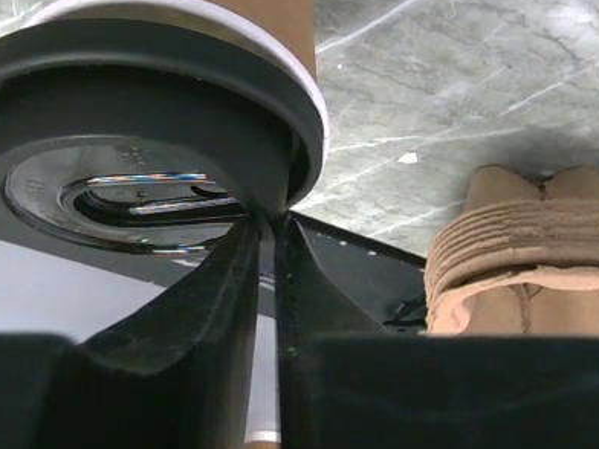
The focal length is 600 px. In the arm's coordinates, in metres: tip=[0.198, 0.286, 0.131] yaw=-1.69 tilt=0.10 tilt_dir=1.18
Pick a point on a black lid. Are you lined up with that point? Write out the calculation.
Black lid: at (133, 141)
Spot straight below the gripper: (266, 233)
Offset right in the image ≈ -0.026 m
Offset up in the image ≈ 0.034 m
Image right, in the arm's axes = (cos(yaw), sin(yaw)) = (cos(-1.69), sin(-1.69)) = (-0.119, -0.993)
Image up, in the arm's axes = (-sin(yaw), cos(yaw)) = (0.993, -0.119)
Move = offset right * image right + offset up * image up = -0.026 * (-0.119, -0.993) + 0.034 * (0.993, -0.119) = (0.037, 0.022) m
Target = tip + move = (0.198, 0.286) + (0.037, 0.022) = (0.235, 0.308) m
Distance to move = sqrt(0.037^2 + 0.022^2) = 0.043 m
Lined up (within 0.02 m)? 0.043 >= 0.02, so no
